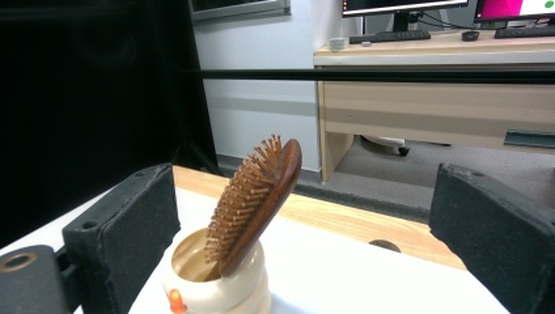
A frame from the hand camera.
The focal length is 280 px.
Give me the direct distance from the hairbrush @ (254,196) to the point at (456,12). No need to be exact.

1.9 m

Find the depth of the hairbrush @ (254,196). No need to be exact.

0.2 m

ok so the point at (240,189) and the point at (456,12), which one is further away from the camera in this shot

the point at (456,12)

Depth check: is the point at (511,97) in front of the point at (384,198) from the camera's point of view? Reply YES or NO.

YES

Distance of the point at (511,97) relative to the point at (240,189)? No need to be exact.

1.3 m

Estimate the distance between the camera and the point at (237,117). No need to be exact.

1.7 m

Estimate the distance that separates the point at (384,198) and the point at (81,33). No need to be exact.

1.6 m

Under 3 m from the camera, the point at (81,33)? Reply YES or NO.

YES

